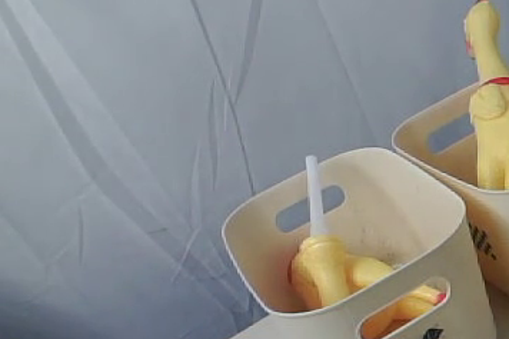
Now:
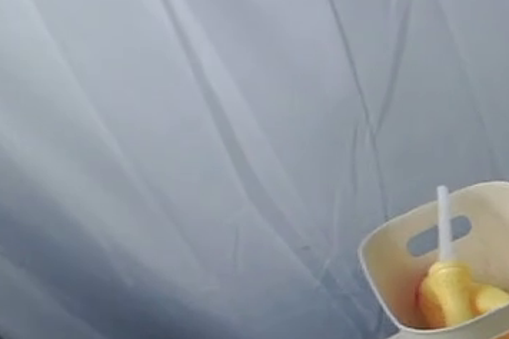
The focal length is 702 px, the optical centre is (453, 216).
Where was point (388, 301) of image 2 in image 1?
[255, 284]
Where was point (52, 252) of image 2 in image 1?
out of view
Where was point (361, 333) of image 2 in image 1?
[232, 316]
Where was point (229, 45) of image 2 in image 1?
[52, 6]
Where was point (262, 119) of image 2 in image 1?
[99, 90]
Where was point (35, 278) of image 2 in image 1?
out of view
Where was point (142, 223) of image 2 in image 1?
out of view
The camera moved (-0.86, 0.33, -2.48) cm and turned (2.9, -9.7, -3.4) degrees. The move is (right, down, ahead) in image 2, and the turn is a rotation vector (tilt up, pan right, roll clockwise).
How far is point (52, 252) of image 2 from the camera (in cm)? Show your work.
Match in image 1: out of view, so can't triangulate
Estimated depth: about 87.0 cm
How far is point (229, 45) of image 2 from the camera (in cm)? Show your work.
Match in image 1: (52, 6)
Lens distortion: too large to triangulate
Estimated depth: about 80.1 cm
